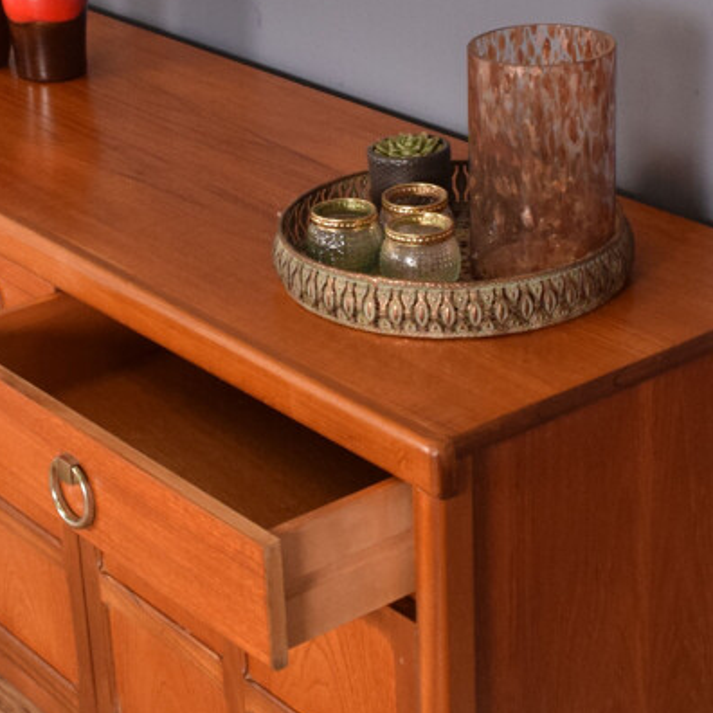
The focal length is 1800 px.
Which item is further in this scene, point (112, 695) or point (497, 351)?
point (112, 695)

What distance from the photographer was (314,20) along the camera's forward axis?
6.07ft

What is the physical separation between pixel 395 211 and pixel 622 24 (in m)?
0.32

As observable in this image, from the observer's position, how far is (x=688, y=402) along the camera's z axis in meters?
1.32

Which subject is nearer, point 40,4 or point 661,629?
point 661,629

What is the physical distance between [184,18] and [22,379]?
30.7 inches

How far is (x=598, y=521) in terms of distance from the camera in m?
1.29

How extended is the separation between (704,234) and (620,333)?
0.68ft

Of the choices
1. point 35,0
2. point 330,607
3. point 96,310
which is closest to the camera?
point 330,607

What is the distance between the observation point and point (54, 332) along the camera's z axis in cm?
151

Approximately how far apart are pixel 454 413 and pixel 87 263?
403 millimetres

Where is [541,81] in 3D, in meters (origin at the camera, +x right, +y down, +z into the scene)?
(0.13, -0.20, 1.31)

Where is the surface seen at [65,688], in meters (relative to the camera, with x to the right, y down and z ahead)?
(-0.28, 0.32, 1.75)

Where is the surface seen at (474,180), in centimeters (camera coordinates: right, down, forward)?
(9, -13, 138)

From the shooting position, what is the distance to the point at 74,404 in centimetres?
152

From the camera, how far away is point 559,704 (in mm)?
1332

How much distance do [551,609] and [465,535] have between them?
13 cm

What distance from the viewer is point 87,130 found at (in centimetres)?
175

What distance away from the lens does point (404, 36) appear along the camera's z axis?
1750mm

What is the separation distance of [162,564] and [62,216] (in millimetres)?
405

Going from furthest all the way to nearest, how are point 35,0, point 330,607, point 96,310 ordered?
point 35,0
point 96,310
point 330,607

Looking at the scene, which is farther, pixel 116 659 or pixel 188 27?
pixel 188 27

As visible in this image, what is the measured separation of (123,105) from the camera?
5.96ft
